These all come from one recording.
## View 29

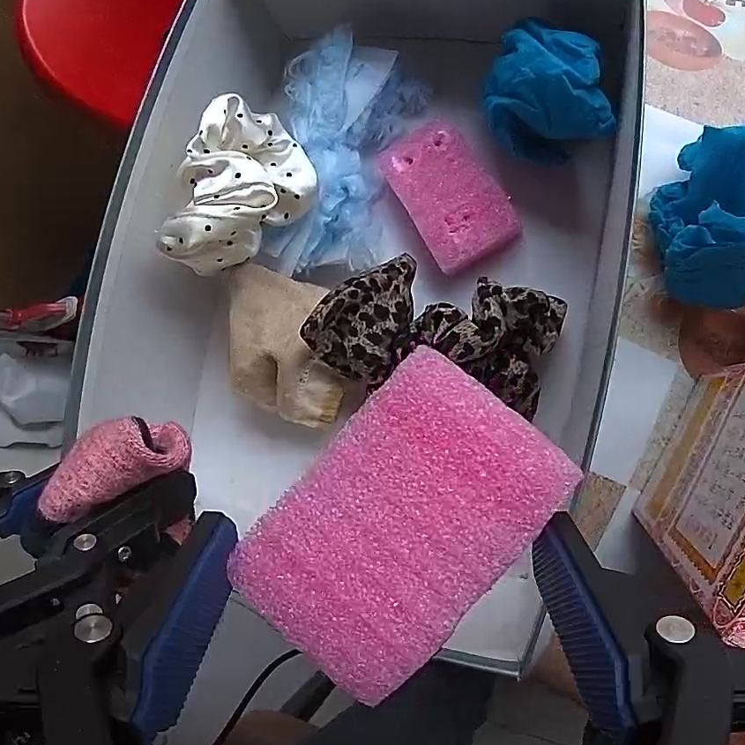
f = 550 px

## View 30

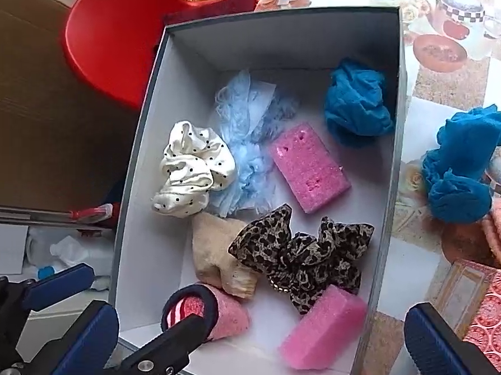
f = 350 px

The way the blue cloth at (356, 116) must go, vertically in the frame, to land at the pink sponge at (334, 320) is down.
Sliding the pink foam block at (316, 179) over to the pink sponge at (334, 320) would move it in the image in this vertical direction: down.
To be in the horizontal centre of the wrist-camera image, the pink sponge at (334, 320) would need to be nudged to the left.
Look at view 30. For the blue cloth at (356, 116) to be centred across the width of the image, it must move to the left.
